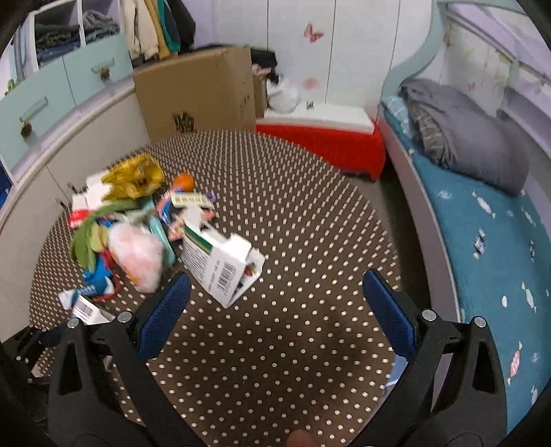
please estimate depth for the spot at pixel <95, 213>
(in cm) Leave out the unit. 20.7
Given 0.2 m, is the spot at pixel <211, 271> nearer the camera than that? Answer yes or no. Yes
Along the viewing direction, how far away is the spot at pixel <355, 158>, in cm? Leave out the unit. 119.3
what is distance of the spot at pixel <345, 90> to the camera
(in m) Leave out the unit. 1.197
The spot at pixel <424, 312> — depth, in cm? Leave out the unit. 6.4
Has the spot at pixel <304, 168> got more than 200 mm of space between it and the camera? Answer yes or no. Yes
